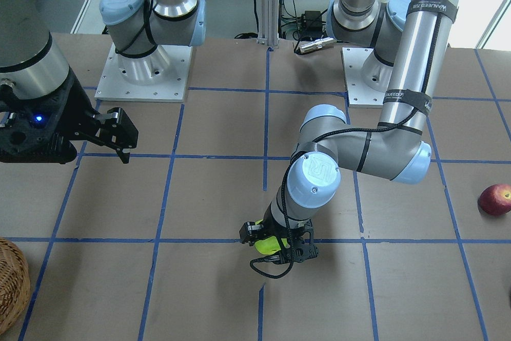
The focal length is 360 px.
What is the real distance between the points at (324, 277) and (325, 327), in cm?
10.9
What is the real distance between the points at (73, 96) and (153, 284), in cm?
50.3
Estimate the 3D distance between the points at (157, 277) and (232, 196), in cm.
25.7
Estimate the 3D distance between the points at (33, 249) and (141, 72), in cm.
54.4
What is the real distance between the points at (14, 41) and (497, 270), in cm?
95.7
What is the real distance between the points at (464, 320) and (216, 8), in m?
2.30
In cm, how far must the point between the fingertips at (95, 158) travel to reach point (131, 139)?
9.5
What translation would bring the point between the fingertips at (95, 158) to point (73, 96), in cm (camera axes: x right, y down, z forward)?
4.9, -6.1, -13.5
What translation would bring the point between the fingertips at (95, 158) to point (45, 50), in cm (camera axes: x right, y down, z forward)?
5.5, -9.3, -18.8
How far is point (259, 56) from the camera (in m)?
1.16
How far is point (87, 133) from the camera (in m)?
0.47
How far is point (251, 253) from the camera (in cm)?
83.5
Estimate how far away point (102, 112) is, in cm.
103.2
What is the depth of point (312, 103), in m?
1.08
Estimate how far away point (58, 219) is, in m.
0.85
